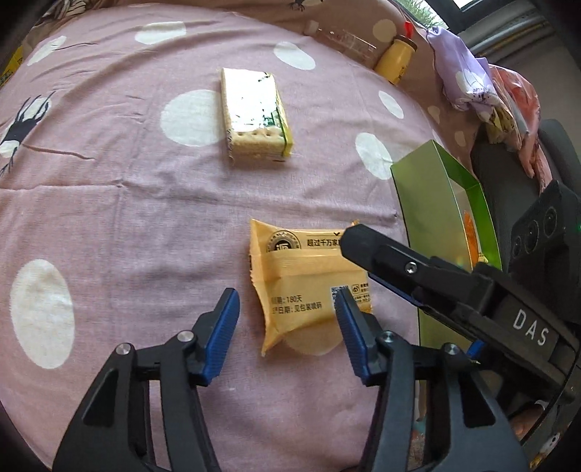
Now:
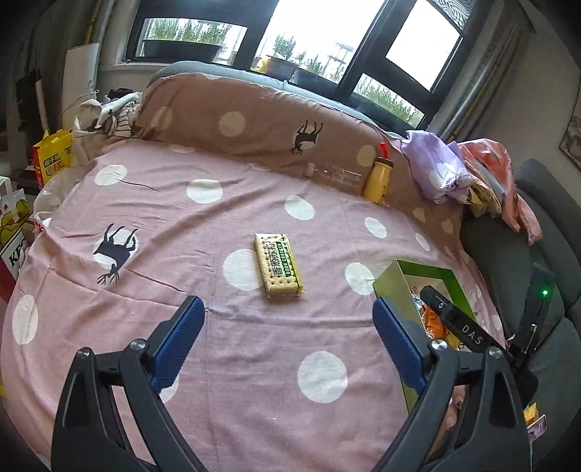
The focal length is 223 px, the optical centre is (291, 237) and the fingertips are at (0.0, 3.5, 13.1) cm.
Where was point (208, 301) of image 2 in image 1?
[126, 169]
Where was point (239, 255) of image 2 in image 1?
[193, 97]
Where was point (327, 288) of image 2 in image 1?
[331, 157]
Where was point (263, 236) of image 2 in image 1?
[236, 72]
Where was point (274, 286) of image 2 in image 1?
[242, 139]
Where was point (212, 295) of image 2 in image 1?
[135, 157]
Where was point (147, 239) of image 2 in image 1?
[61, 97]
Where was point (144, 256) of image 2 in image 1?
[51, 121]
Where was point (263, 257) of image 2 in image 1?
[231, 98]
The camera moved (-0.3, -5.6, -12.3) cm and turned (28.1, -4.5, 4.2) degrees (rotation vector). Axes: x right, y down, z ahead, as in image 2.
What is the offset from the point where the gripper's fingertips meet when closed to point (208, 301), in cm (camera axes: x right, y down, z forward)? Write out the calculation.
Match in image 1: (126, 169)
Lens distortion: too large to triangulate
Depth by eye ≈ 25.5 cm
Right of the camera ≈ -10.2 cm
Down from the camera ≈ 8.0 cm
From the fingertips = (right, down, depth) - fingertips = (-10.2, 8.0, 25.5) - (0.0, 3.5, 13.1) = (-10.2, 4.5, 12.4) cm
Is that point where the fingertips would close? no
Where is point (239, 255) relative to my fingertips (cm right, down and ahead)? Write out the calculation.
Match in image 1: (193, 97)
Lens distortion: too large to triangulate
Depth by eye ≈ 32.4 cm
Right of the camera = (x - centre x) * depth / focal length = (239 - 291) * 32.4 / 223 = -7.6 cm
Down from the camera = (y - centre y) * depth / focal length = (255 - 237) * 32.4 / 223 = 2.6 cm
From the fingertips = (right, down, depth) - fingertips = (-7.6, 2.6, 32.4) - (0.0, 3.5, 13.1) = (-7.6, -0.9, 19.3) cm
Is that point where the fingertips would close? no
